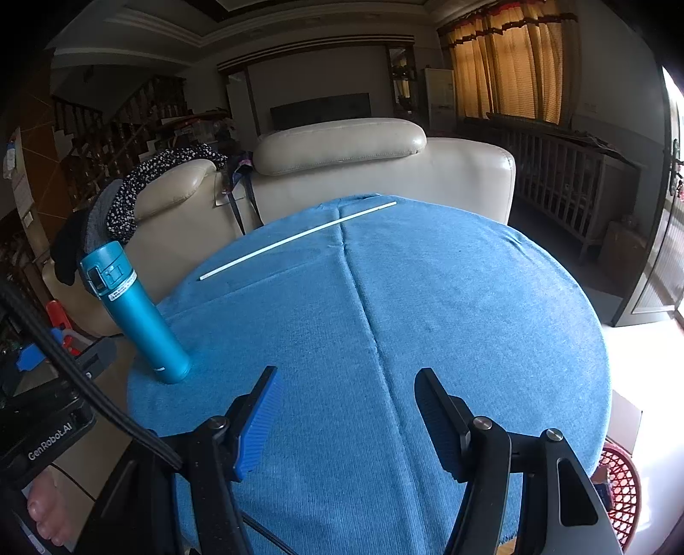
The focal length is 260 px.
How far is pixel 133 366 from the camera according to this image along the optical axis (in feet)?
1.14

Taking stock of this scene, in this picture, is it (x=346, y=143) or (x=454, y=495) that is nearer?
(x=454, y=495)

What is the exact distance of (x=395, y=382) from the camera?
0.29 meters

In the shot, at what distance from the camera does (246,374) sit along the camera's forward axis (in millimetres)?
328

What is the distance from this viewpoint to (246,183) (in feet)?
2.33

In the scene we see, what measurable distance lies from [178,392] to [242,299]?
0.689 feet

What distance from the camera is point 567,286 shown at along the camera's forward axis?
0.37m

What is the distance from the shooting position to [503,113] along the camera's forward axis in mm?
2227

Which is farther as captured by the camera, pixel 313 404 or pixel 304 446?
pixel 313 404

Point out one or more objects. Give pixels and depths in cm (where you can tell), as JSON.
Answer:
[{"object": "teal flask", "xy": [133, 312], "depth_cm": 24.4}, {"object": "blue cloth", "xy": [449, 299], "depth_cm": 39.1}, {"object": "cream sofa", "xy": [364, 171], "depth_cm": 71.5}, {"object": "thin white stick", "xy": [296, 237], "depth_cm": 62.3}, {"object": "red mesh basket", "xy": [616, 483]}]

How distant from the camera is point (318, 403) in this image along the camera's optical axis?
286mm

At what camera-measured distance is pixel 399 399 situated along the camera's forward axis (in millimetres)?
276

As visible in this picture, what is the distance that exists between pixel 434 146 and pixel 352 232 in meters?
0.43

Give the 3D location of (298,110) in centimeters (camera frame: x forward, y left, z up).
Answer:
(342.9, 79.6, 312.7)

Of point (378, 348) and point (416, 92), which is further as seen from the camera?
point (416, 92)

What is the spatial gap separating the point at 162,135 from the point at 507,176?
3.83 metres

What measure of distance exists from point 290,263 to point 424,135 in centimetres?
58.1

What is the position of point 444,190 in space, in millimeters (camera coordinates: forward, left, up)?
(742, -312, 352)
